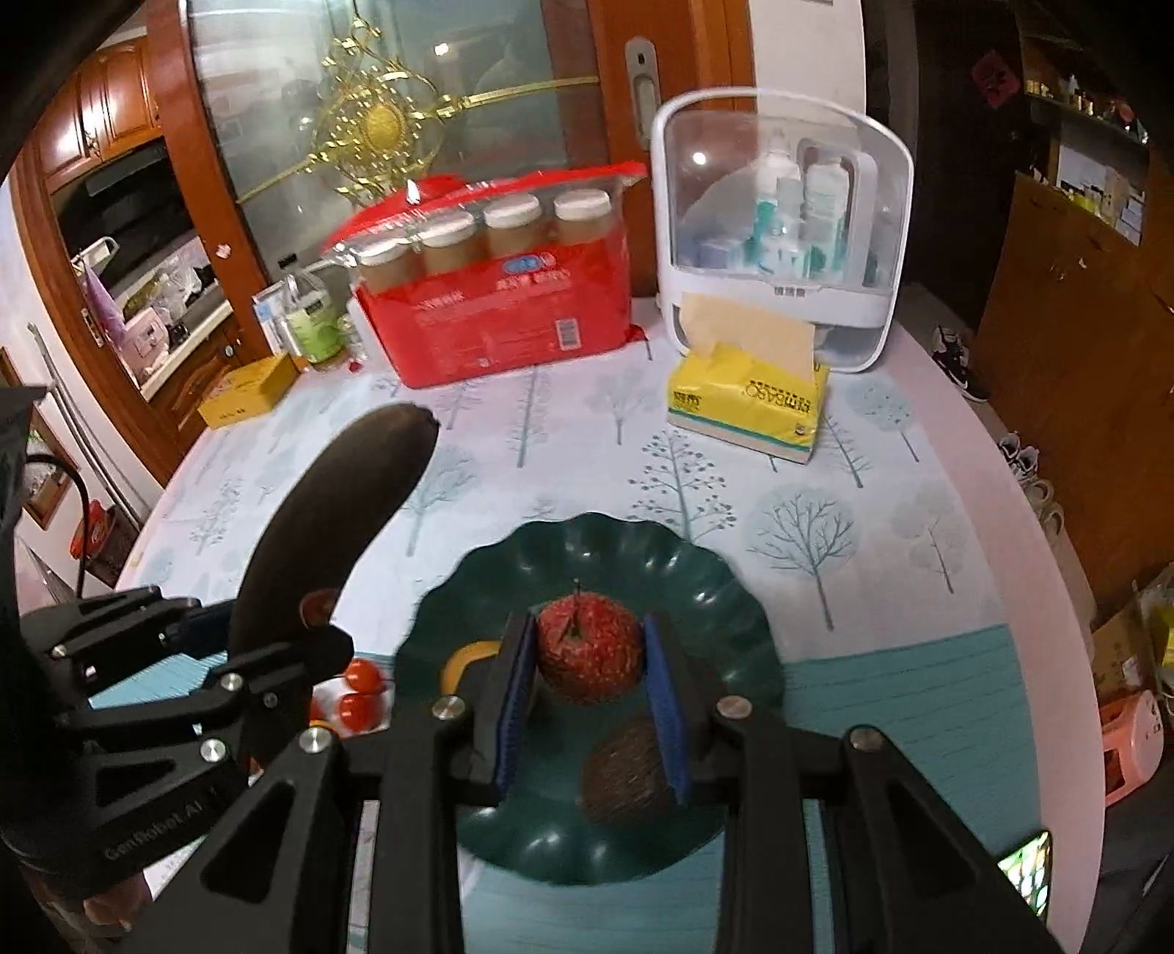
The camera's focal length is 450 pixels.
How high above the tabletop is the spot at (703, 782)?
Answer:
0.197 m
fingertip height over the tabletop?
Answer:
0.155 m
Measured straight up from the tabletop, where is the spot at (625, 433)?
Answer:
0.000 m
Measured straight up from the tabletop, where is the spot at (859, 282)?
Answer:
0.117 m
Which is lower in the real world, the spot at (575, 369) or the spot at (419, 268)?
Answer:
the spot at (575, 369)
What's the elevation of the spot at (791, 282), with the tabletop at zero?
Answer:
0.112 m
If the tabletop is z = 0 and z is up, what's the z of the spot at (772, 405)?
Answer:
0.049 m
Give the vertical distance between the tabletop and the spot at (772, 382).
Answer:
0.058 m
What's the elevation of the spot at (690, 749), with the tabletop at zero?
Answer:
0.195 m
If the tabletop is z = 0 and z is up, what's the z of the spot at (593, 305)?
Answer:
0.069 m
